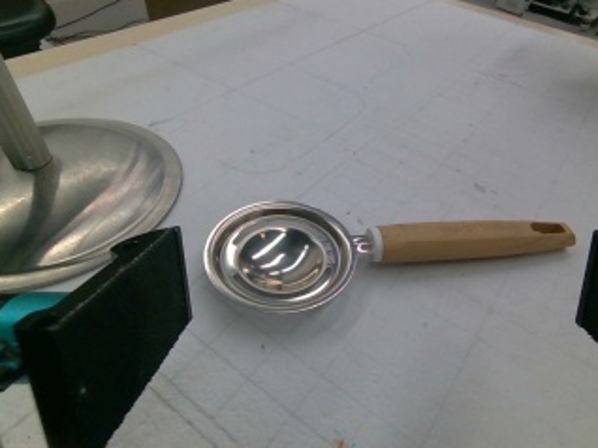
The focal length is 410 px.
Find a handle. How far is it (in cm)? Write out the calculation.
Pixel: (429, 241)
Endpoints: (470, 222), (472, 258)
Span in the image = √((472 − 470)² + (258 − 222)²) = 36 px
Physical span ≈ 1.9 cm
Depth = focal length × physical span / span in the image = 410 × 1.9 / 36 = 21.6 cm
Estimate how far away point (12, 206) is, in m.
0.209
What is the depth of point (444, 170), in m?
0.288
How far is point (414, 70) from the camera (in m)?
0.406
